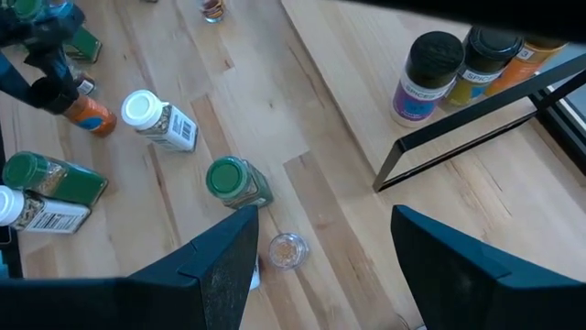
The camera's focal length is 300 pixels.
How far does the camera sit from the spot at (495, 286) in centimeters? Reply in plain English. 5.7 cm or so.
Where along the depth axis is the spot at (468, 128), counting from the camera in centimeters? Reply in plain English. The camera is 34.1 cm from the spot at (468, 128).
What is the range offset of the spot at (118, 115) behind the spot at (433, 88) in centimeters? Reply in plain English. The spot at (118, 115) is 20.7 cm farther back.
